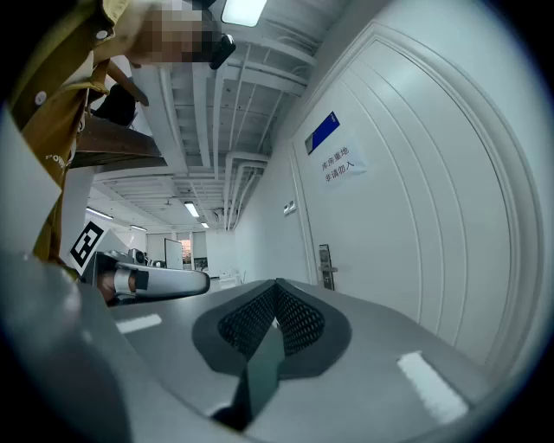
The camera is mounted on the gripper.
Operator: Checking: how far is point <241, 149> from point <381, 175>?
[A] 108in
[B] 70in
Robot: B
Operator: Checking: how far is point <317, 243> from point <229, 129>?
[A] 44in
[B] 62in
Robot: B
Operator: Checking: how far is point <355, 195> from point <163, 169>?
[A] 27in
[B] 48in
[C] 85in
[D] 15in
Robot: C
